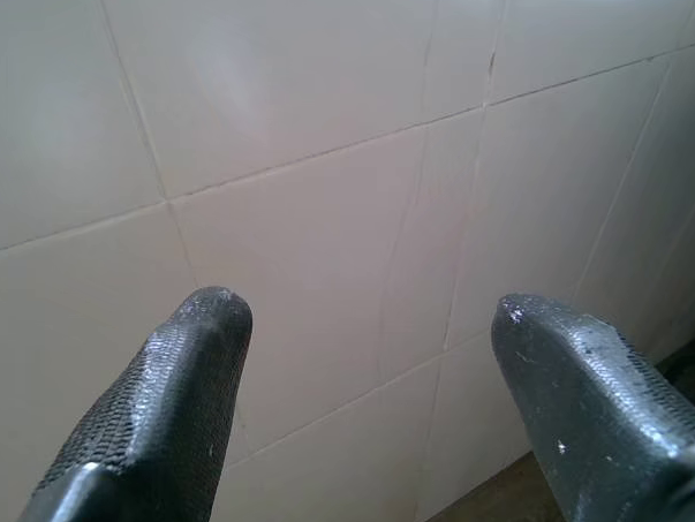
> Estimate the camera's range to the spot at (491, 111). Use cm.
Approximately 30.6 cm
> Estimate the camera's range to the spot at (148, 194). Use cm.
Approximately 22.2 cm
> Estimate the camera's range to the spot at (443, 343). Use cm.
Approximately 45.3 cm
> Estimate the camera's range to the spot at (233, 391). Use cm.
Approximately 9.0 cm
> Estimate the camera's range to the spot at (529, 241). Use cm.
Approximately 42.5 cm
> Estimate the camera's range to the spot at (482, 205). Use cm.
Approximately 36.0 cm
